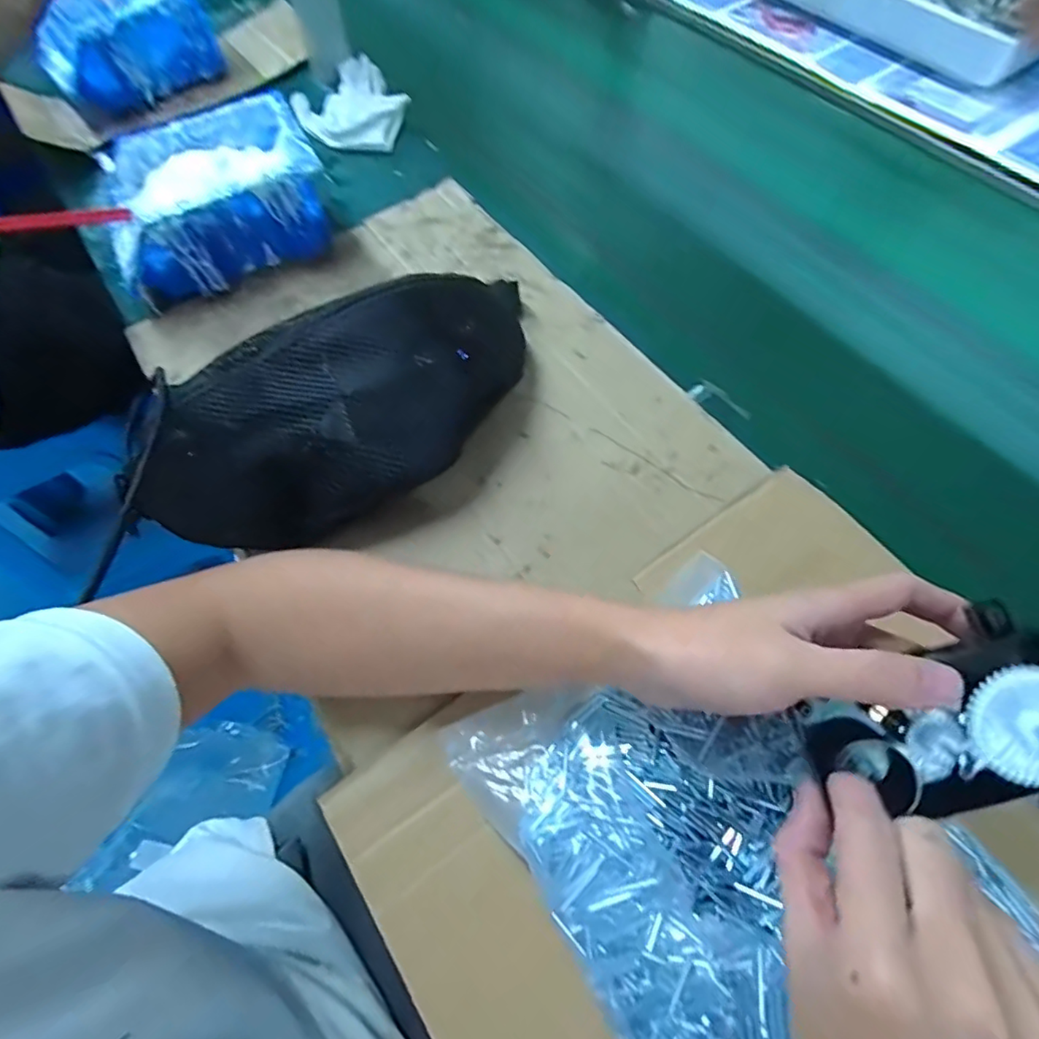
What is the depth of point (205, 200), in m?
0.44
